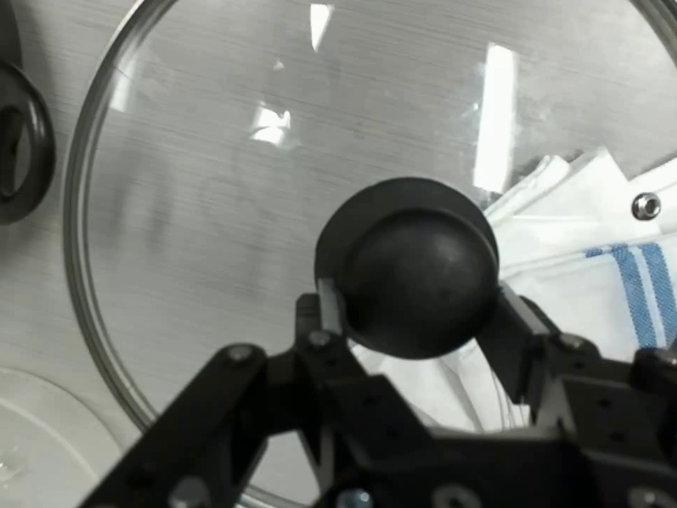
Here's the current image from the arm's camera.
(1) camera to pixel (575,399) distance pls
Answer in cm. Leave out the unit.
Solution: 10.0
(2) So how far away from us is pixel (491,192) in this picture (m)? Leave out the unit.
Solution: 0.346
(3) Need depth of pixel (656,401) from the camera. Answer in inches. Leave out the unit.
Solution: 4.7
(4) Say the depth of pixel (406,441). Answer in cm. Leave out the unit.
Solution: 8.7
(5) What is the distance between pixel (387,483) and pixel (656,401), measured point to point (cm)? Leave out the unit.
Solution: 7.5
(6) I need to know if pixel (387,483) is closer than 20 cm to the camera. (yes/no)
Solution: Yes
